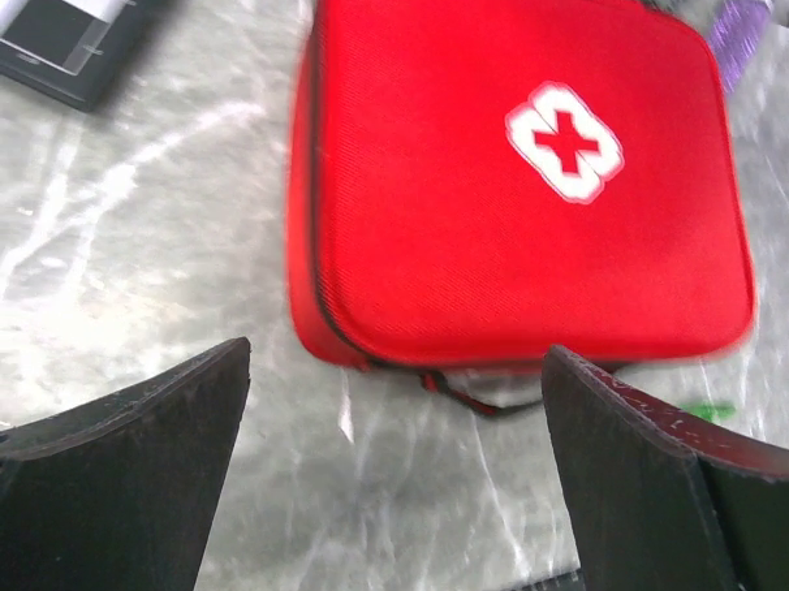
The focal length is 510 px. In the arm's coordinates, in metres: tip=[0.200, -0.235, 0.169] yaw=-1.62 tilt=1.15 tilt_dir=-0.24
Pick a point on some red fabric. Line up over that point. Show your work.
Red fabric: pixel (458, 263)
Where the gripper would land: (296, 382)
Offset right in the picture ≈ 0.051 m
Offset up in the picture ≈ 0.050 m
Picture right, in the arm's axes = (cos(yaw), sin(yaw)) = (cos(-1.62), sin(-1.62)) = (-0.049, -0.999)
Picture up, in the arm's axes = (-sin(yaw), cos(yaw)) = (0.999, -0.049)
Move = offset right * picture right + offset up * picture up = 0.051 * (-0.049, -0.999) + 0.050 * (0.999, -0.049) = (0.047, -0.053) m
New position = tip + move = (0.200, -0.235) + (0.047, -0.053) = (0.247, -0.288) m
Distance to move = sqrt(0.047^2 + (-0.053)^2) = 0.071 m
Lined up before moving (within 0.02 m)? 0.071 >= 0.02, so no
